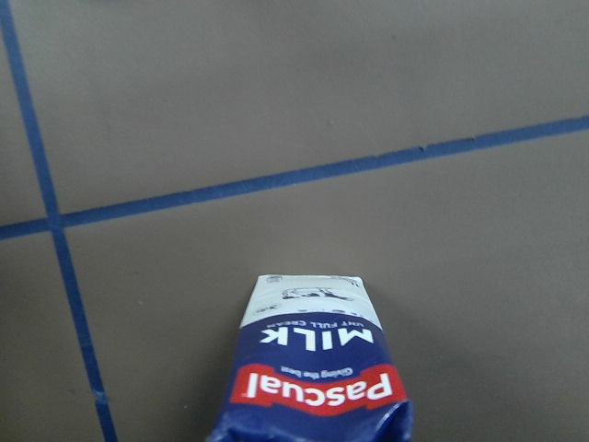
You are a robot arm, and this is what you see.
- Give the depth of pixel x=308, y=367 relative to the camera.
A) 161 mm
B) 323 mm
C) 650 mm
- A) 161 mm
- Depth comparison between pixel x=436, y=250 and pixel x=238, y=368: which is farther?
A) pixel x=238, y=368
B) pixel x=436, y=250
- B) pixel x=436, y=250
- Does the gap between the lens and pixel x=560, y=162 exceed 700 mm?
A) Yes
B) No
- B) No
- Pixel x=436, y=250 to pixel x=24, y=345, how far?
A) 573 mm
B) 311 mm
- B) 311 mm
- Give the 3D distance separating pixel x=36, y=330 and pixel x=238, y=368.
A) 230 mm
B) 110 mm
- A) 230 mm
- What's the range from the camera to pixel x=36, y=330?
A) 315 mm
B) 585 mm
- A) 315 mm
